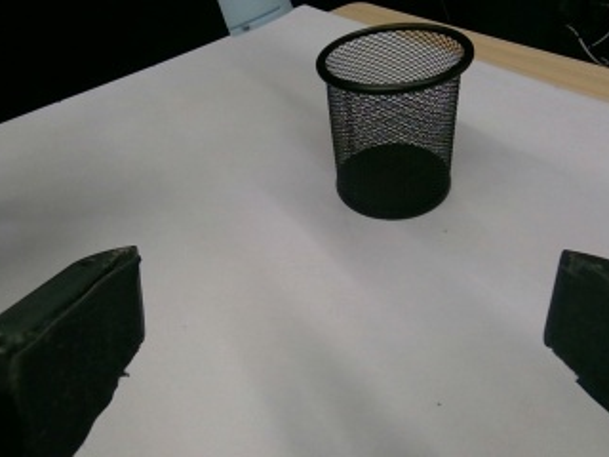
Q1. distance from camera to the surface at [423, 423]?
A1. about 19.0cm

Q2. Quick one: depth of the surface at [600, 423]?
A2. about 17.9cm

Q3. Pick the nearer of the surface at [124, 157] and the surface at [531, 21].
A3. the surface at [124, 157]

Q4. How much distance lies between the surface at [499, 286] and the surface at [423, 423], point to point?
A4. about 9.0cm

